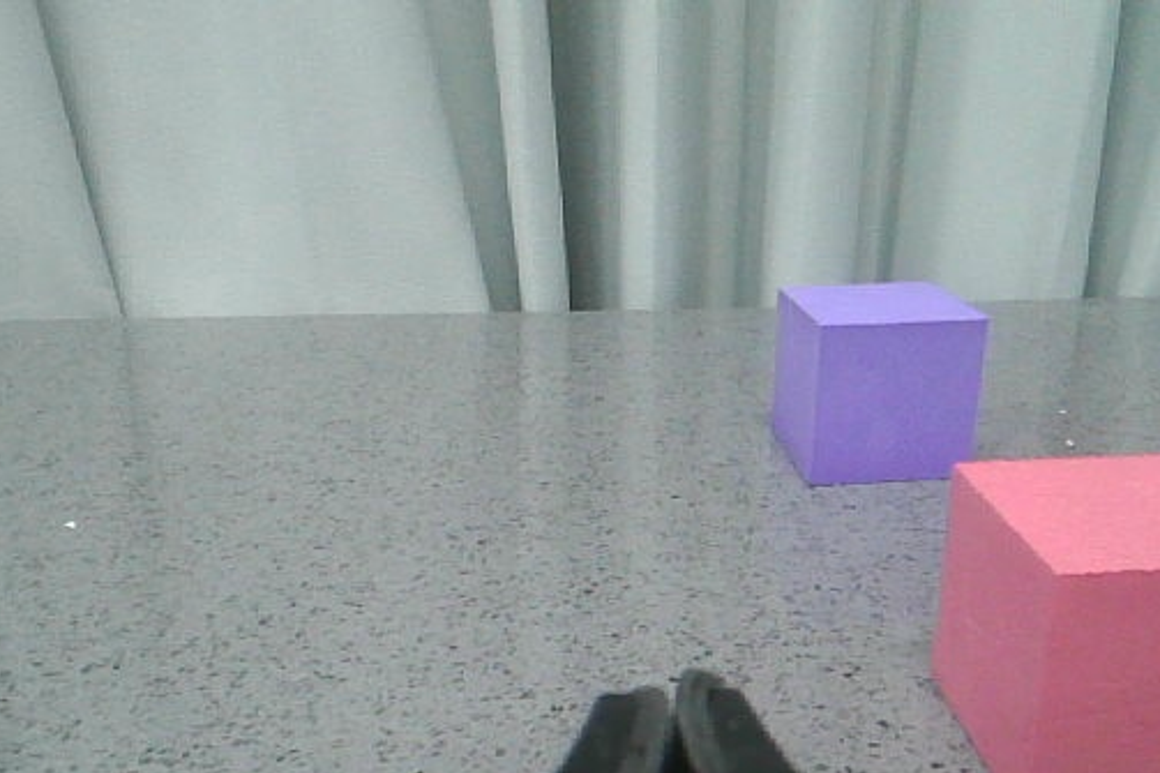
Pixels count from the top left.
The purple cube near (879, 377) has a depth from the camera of 39.4 cm.
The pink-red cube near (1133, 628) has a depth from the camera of 22.3 cm.
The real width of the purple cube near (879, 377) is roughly 8.1 cm.
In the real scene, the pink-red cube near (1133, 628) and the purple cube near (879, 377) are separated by 18.5 cm, point to point.
